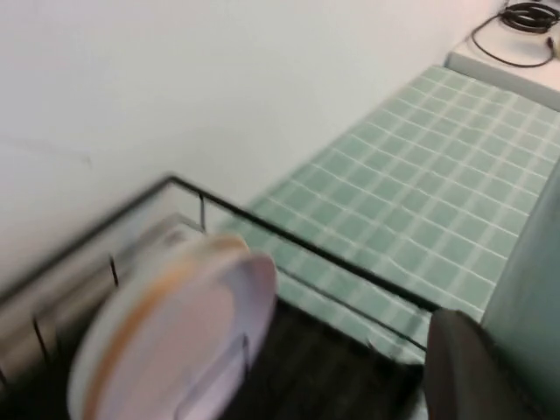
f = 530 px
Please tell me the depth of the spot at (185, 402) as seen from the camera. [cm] Roughly 42.9 cm.
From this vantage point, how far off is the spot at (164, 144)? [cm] 49.7 cm.
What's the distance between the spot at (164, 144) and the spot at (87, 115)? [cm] ~9.6 cm
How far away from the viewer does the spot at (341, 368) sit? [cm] 52.4 cm or so.
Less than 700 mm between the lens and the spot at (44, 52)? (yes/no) yes
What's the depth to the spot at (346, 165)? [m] It's roughly 0.806 m from the lens.
